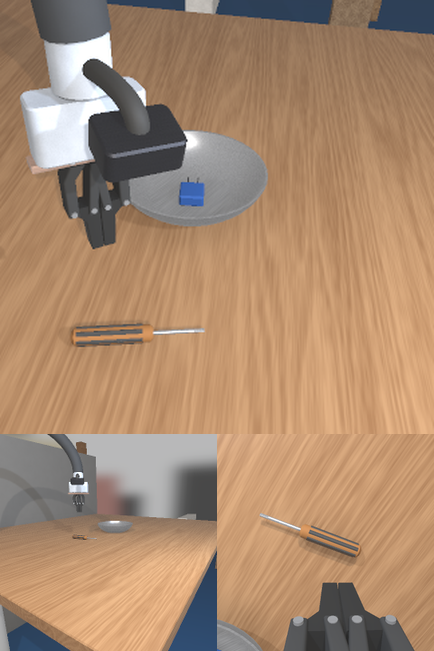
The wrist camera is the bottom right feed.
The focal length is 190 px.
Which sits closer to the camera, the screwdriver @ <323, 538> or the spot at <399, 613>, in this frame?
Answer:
screwdriver @ <323, 538>
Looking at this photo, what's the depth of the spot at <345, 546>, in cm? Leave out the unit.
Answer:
22.5
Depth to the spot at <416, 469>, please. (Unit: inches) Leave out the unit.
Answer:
8.9
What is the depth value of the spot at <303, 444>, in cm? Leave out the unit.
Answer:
21.6
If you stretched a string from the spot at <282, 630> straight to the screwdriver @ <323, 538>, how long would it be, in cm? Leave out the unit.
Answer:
14.6
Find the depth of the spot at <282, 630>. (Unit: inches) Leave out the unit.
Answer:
10.6
